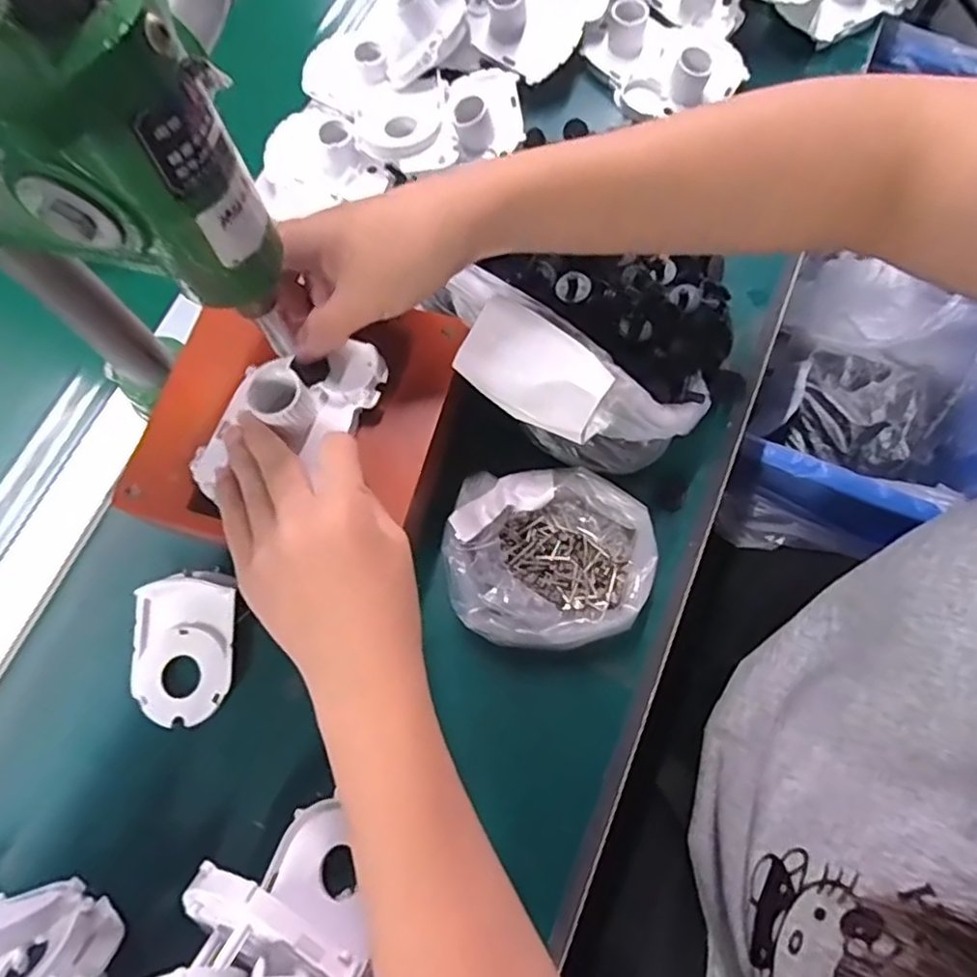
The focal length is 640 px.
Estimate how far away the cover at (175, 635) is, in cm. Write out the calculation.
Endpoints: (194, 571), (186, 728)
True size ~ 9.1 cm
Apparent size = sqrt((194 - 186)**2 + (728 - 571)**2) = 157 px
Depth = focal length * true size / apparent size = 640 * 9.1 / 157 = 37.1 cm
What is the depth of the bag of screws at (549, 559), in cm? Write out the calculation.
Endpoints: (442, 557), (658, 557)
True size ~ 12.4 cm
Apparent size = 658 - 442 = 216 px
Depth = focal length * true size / apparent size = 640 * 12.4 / 216 = 36.7 cm
